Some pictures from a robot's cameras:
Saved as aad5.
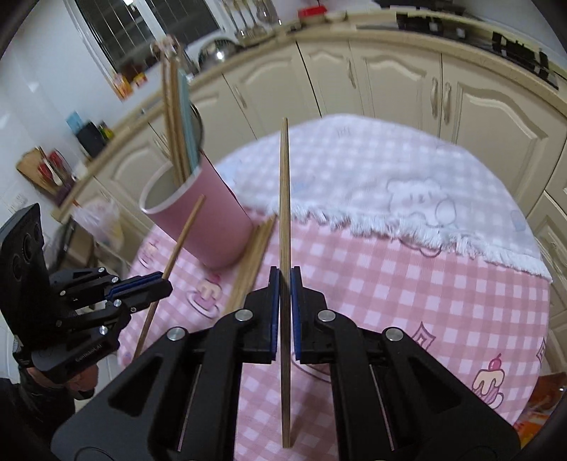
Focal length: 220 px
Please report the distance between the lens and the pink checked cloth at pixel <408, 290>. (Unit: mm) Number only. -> 160
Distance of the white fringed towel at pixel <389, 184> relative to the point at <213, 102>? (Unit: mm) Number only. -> 1010
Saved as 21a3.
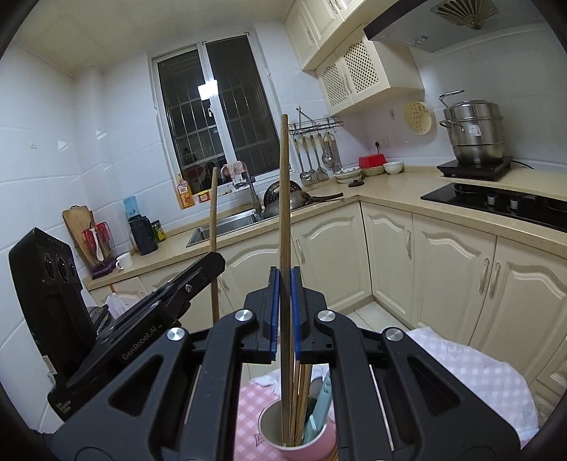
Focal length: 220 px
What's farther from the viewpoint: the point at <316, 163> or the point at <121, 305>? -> point at <316, 163>
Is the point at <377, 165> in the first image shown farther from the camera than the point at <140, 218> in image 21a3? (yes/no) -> No
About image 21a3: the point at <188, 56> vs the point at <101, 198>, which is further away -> point at <188, 56>
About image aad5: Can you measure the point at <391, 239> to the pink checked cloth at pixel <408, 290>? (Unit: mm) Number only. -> 53
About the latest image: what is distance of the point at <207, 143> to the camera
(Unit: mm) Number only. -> 1545
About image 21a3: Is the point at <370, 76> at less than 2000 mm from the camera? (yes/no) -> Yes
